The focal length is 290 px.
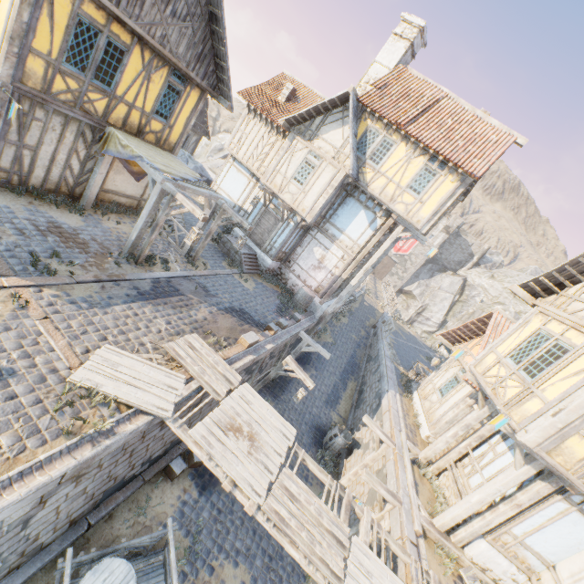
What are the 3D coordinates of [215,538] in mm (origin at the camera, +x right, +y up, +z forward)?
(-2118, -6862, 8117)

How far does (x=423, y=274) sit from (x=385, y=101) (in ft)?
129

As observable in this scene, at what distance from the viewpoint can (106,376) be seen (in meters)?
6.12

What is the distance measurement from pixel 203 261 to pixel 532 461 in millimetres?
13064

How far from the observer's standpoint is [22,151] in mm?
8617

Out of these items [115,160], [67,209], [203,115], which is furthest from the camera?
[203,115]

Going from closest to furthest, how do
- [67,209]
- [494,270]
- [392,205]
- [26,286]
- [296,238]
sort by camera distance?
[26,286]
[67,209]
[392,205]
[296,238]
[494,270]

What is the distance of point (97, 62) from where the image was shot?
27.8ft

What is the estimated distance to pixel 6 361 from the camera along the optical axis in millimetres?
5273

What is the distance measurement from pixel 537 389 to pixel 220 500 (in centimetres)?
951

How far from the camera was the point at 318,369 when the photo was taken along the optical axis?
18.2 meters

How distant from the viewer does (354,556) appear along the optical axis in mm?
6238

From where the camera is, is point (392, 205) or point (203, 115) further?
point (203, 115)

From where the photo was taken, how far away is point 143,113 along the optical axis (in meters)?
10.4

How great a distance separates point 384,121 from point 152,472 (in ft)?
53.5

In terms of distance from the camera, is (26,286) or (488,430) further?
(488,430)

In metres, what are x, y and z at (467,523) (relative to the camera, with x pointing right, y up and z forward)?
(5.11, -6.73, 8.49)

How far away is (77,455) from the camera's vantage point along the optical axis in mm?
4809

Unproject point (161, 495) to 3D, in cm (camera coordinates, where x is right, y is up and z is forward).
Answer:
(-363, -566, 814)

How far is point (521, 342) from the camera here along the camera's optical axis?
9180 mm

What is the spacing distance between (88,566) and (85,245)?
7.99 m

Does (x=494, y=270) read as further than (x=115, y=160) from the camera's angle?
Yes

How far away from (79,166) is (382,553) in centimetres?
1444
